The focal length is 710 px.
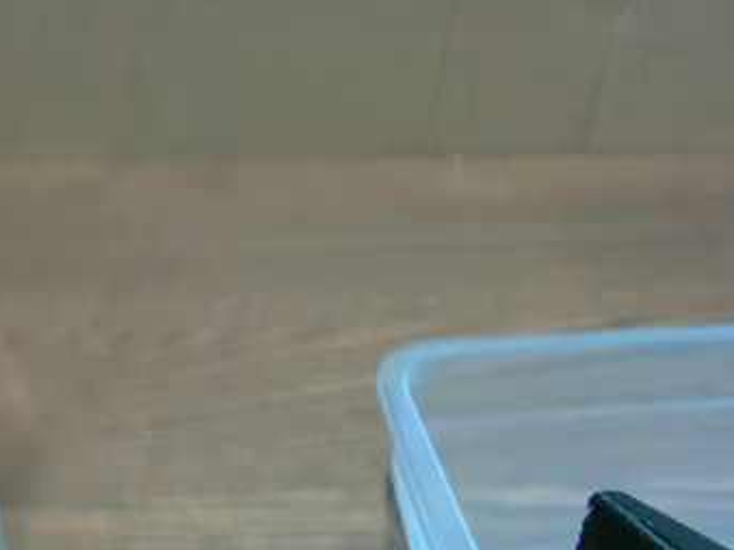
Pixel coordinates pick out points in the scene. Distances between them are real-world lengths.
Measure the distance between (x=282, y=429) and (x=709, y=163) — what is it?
51.6 cm

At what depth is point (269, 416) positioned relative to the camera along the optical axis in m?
0.34

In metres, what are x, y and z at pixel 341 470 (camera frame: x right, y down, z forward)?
(-0.013, 0.087, 0.316)

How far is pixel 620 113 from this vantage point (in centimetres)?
67.0

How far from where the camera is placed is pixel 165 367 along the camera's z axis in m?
0.36

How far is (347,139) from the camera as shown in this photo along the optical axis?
621 mm

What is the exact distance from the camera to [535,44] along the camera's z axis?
617 millimetres

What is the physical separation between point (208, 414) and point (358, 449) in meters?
0.07

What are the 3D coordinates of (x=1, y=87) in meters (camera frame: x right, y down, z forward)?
(-0.294, -0.152, 0.524)

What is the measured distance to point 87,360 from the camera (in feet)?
1.16

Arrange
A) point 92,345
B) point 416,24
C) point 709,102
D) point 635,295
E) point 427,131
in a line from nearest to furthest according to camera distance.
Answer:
point 92,345
point 635,295
point 416,24
point 427,131
point 709,102

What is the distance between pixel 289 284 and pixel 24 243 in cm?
18.5

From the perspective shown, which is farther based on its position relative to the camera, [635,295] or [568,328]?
[635,295]

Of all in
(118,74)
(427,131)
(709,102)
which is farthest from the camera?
(709,102)

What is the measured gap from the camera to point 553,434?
0.910 ft

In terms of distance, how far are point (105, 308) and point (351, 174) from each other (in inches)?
10.28

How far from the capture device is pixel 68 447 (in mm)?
303

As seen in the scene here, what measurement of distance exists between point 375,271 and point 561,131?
0.29m

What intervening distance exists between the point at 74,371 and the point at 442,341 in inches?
7.96

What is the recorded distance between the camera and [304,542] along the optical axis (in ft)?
0.92

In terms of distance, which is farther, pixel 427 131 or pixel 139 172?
pixel 427 131

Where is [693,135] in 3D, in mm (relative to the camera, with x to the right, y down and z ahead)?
(293, -128, 701)
